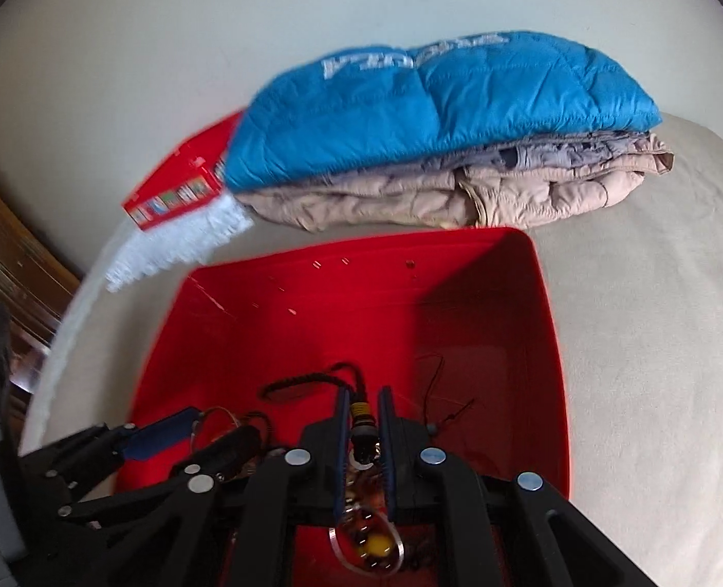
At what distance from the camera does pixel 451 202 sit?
0.255 metres

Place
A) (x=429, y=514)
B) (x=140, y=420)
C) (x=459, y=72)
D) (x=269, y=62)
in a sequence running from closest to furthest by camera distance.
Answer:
(x=429, y=514)
(x=140, y=420)
(x=459, y=72)
(x=269, y=62)

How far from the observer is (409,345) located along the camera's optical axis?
0.209 metres

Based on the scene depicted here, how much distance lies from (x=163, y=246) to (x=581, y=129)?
1.683ft

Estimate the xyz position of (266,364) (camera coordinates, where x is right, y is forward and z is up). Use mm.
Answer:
(-75, 236, -55)

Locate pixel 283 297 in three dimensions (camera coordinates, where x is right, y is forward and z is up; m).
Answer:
(-0.062, 0.247, -0.002)

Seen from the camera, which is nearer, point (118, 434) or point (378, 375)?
point (118, 434)

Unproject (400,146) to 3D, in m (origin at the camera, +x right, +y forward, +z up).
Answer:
(0.034, 0.254, 0.129)

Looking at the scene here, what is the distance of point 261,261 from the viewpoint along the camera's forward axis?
0.692ft

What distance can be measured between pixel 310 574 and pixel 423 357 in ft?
0.528

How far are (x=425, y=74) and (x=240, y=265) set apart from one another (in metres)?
0.235

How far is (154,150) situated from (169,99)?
0.158 metres

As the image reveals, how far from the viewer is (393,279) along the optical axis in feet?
0.691

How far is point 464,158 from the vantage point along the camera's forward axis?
0.827 ft

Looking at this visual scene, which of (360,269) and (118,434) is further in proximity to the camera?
(360,269)

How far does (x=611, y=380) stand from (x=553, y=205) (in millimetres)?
146

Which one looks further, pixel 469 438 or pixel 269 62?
pixel 269 62

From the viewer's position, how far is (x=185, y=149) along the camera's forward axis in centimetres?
57.0

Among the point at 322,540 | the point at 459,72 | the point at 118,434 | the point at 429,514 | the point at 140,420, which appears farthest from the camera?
the point at 459,72

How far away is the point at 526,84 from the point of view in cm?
19.5

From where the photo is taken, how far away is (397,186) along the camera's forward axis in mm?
280

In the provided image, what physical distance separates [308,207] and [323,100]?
0.116 meters

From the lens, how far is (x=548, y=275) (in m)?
0.202
